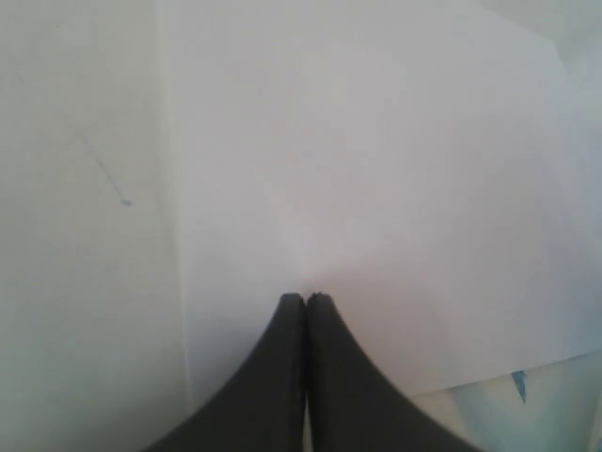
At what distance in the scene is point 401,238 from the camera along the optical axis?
166 millimetres

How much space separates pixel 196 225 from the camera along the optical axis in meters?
0.125

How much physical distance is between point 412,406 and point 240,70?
12.1 centimetres

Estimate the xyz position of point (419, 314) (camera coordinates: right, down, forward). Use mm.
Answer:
(40, 37, 155)

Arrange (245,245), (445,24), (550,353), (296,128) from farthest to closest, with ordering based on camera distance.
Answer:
(445,24)
(550,353)
(296,128)
(245,245)

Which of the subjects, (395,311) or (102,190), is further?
(395,311)

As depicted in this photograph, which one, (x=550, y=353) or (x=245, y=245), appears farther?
(x=550, y=353)

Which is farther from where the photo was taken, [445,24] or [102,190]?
[445,24]

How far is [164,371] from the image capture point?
106 mm

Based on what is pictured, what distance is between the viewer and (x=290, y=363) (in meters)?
0.083

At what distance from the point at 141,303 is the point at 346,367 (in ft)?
0.175

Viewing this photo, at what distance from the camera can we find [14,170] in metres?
0.108

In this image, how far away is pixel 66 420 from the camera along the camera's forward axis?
0.093 metres

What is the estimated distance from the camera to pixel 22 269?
0.100 m

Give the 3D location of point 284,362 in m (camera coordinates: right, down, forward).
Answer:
(-0.003, 0.028, 0.083)

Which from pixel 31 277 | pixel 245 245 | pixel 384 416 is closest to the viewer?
pixel 384 416

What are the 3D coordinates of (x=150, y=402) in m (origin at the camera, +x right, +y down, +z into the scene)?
(-0.033, 0.043, 0.102)

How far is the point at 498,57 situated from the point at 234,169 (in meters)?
0.198

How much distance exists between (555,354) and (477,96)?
0.125 m

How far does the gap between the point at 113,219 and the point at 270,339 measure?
0.051 metres

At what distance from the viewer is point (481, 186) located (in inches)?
8.08

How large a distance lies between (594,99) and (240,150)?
0.285 meters

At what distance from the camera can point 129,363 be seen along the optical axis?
0.103 meters
